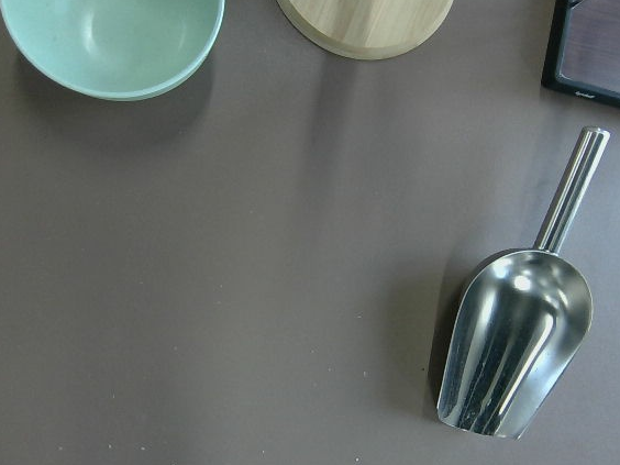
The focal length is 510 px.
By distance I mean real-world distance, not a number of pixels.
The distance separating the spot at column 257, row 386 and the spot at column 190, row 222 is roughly 0.129 m.
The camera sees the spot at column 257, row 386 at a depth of 0.371 m.
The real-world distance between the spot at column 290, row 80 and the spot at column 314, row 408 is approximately 0.246 m.
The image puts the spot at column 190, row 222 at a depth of 0.370 m.
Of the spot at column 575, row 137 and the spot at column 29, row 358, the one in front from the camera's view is the spot at column 29, row 358.
